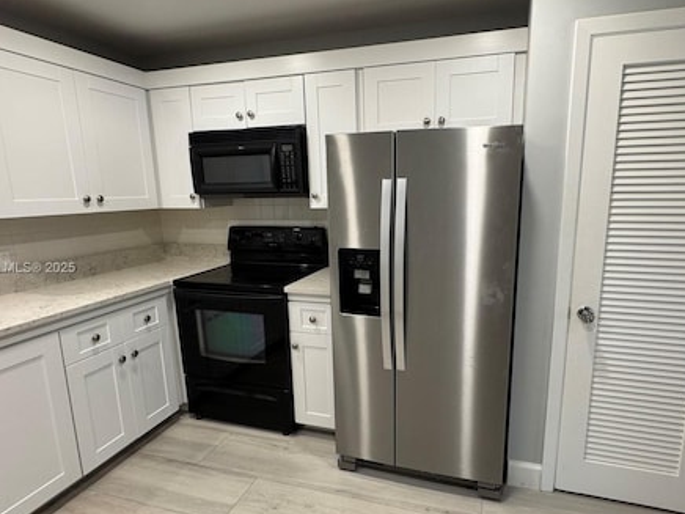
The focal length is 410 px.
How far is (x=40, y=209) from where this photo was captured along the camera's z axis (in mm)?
2292

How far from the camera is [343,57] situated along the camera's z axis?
2.40 metres

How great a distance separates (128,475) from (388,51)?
2.71 meters

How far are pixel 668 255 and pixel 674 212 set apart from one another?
0.18 metres

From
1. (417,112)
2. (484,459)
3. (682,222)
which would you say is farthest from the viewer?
(417,112)

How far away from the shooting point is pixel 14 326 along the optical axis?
178 cm

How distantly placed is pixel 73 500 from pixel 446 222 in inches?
88.6

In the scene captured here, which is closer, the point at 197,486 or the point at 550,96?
the point at 550,96

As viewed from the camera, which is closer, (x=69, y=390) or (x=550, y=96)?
(x=550, y=96)

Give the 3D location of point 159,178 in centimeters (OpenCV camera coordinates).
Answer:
(-126, -55, 301)

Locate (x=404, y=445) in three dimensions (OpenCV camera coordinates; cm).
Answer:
(32, 95, 200)

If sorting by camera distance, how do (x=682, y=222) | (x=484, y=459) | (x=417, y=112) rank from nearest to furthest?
(x=682, y=222)
(x=484, y=459)
(x=417, y=112)

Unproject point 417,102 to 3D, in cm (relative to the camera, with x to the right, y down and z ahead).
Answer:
(44, -87, 229)

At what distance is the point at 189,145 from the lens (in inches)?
112

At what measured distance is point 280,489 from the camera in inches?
81.3

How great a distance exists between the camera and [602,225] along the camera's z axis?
1.64 meters

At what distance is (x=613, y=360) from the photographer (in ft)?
5.62

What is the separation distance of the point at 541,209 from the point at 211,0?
203 cm

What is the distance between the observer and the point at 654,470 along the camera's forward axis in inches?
67.4

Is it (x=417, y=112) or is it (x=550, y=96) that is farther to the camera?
(x=417, y=112)

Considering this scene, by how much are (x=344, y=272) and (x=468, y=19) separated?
5.75 ft

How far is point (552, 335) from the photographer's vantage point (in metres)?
1.80

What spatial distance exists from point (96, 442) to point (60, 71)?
1.97 m
